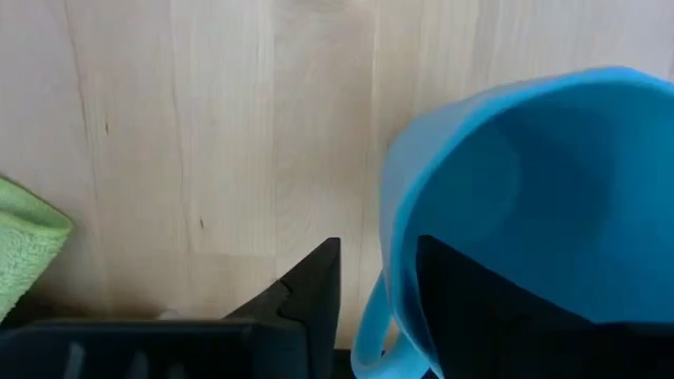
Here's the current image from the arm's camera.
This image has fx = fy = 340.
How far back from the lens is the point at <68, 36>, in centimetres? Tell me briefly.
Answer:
The estimated depth of the point at <68, 36> from the camera is 15.4 centimeters.
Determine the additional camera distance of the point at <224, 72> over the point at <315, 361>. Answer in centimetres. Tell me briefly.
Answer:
Depth-wise, the point at <224, 72> exceeds the point at <315, 361> by 9.5 centimeters.
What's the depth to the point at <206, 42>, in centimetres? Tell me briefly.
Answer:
From the viewpoint of this photo, the point at <206, 42> is 15.6 centimeters away.
